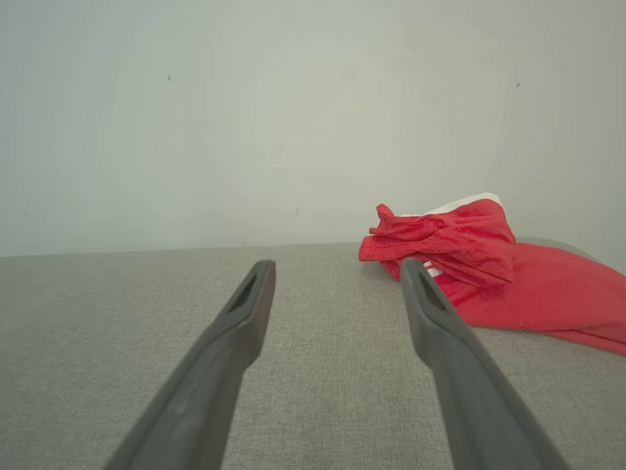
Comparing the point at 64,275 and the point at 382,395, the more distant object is the point at 64,275.
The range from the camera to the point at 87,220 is 67.9 centimetres.
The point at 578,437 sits 18.6 centimetres from the camera.
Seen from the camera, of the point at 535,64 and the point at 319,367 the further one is the point at 535,64.
